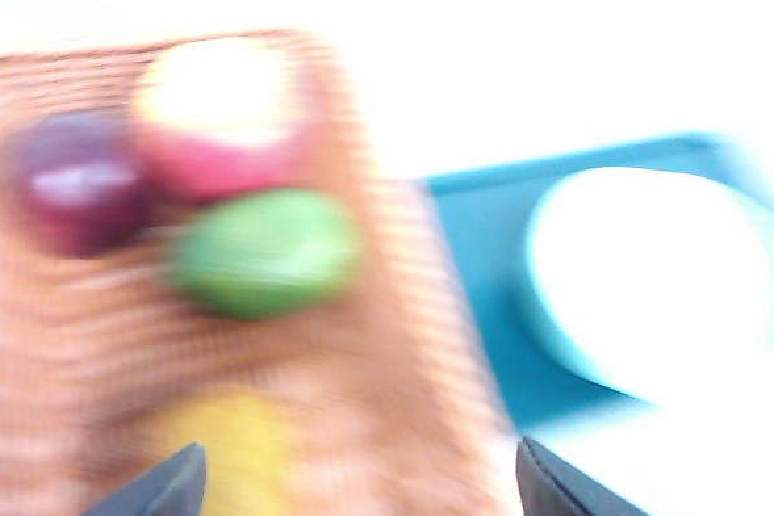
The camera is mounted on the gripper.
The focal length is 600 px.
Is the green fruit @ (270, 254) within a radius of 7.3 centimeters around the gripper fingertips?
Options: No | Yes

No

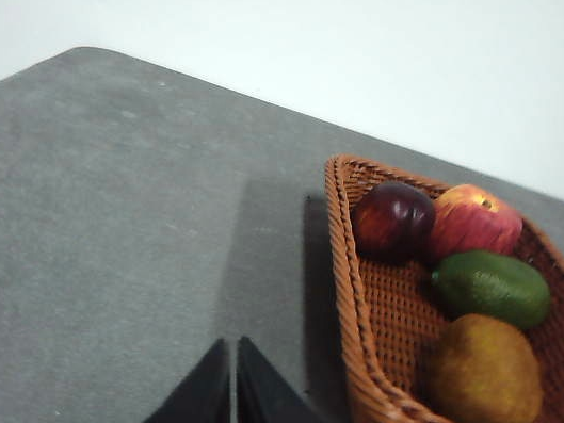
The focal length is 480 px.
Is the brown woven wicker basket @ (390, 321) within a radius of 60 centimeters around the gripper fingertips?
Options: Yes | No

Yes

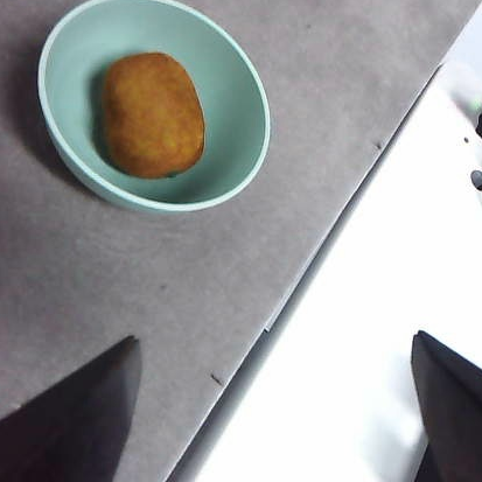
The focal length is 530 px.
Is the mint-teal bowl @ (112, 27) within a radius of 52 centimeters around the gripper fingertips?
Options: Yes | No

Yes

